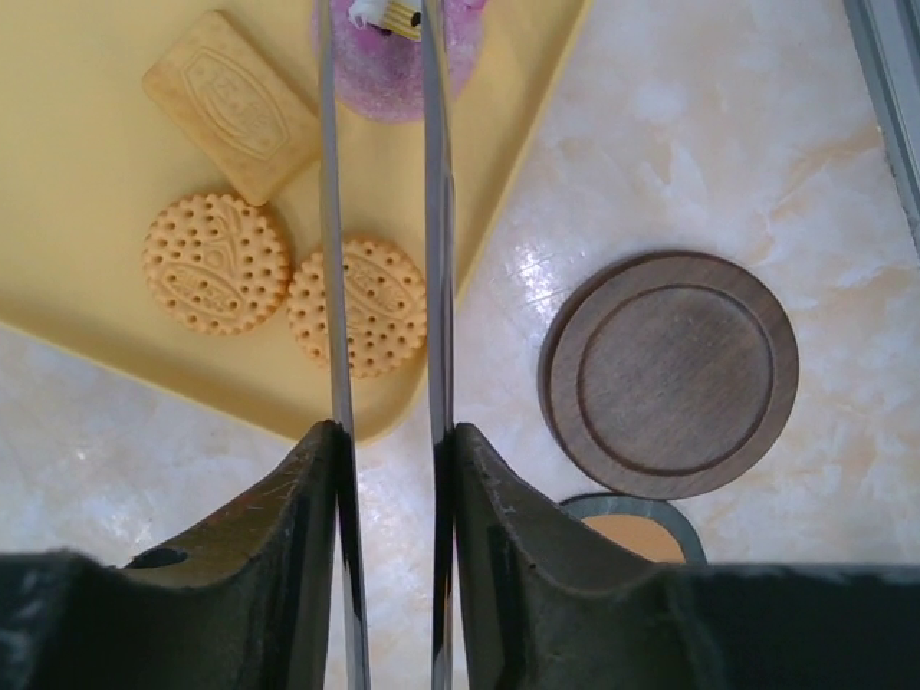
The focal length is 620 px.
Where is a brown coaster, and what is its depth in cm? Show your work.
Position in the image: (667, 370)
Endpoints: (539, 375), (797, 375)
Span in the image = 797 - 539 = 258 px
Physical span ≈ 9.0 cm
Depth = focal length · physical span / span in the image = 620 · 9.0 / 258 = 21.6 cm
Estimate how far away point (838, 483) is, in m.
0.23
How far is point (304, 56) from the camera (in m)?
0.20
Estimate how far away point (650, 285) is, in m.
0.21
